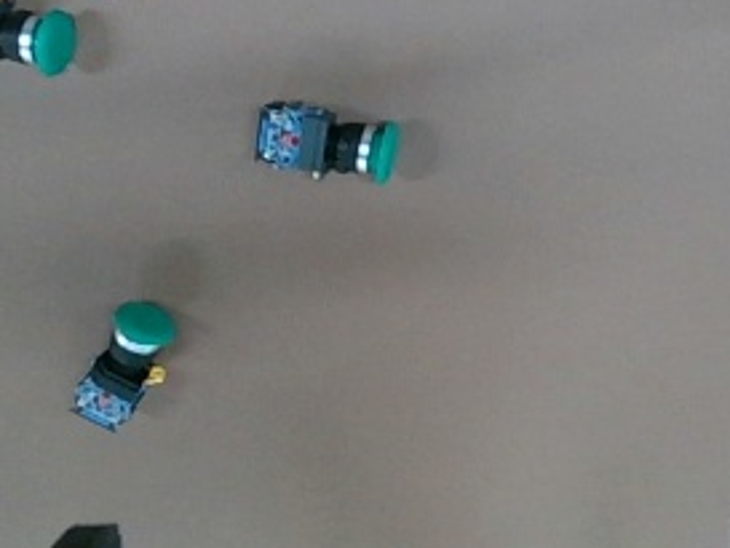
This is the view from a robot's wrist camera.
does the point at <143, 129> sit further than 40 cm away from the lens
Write 1 for yes and 0 for no.
1
does the point at <455, 159> sit further than 30 cm away from the lens
Write 1 for yes and 0 for no.
1
does the point at <335, 445> sit further than 100 cm away from the lens
Write 1 for yes and 0 for no.
0
does the point at <616, 188> sit further than 100 cm away from the lens
Write 1 for yes and 0 for no.
0
does the point at <298, 177> sit further than 100 cm away from the lens
Write 1 for yes and 0 for no.
0
